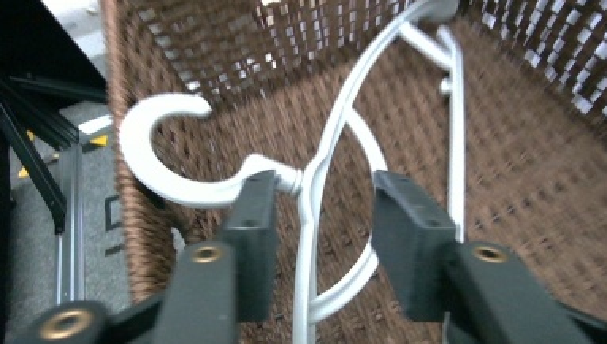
depth of the wicker basket located at (565, 165) 22.2 cm.
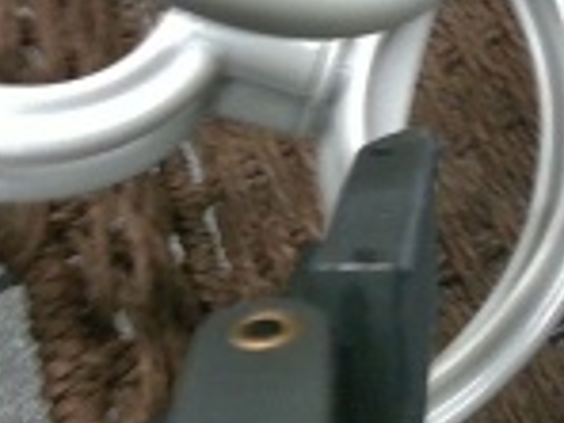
depth of the spot at pixel (241, 230) 22.4 cm.
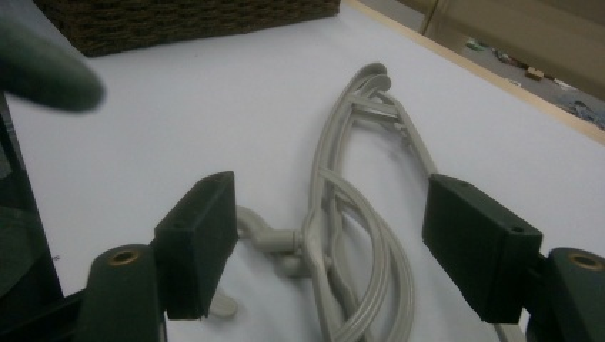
depth of the spot at pixel (203, 33) 37.2 cm.
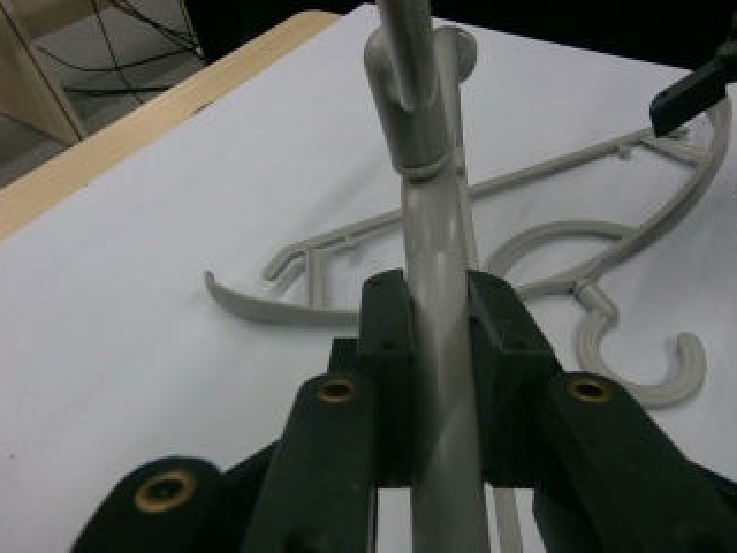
depth of the spot at pixel (201, 323) 30.8 cm.
